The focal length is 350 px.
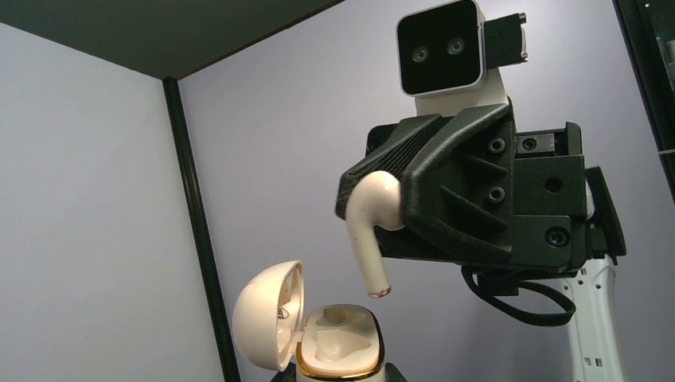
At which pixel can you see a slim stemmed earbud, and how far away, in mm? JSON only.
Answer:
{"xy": [366, 263], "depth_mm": 87}

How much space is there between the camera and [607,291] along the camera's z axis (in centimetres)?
41.0

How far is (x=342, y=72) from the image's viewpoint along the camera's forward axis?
772mm

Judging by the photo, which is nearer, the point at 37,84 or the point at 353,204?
the point at 353,204

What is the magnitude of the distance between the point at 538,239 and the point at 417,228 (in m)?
0.074

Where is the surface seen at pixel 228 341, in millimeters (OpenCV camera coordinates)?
(-288, 380, 890)

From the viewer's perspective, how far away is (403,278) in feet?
2.400

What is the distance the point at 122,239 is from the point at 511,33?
780mm

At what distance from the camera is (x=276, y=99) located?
32.71 inches

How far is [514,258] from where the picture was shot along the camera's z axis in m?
0.137

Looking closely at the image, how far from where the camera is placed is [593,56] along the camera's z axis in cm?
61.3

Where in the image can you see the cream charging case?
[341, 350]

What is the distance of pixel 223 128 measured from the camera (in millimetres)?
886

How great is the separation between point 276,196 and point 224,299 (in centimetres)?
31.1

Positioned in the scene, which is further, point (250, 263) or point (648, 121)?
point (250, 263)

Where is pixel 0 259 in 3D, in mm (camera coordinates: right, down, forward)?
(-515, 99, 520)

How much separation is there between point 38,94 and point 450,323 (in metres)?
0.893

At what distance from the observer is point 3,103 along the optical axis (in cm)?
56.6
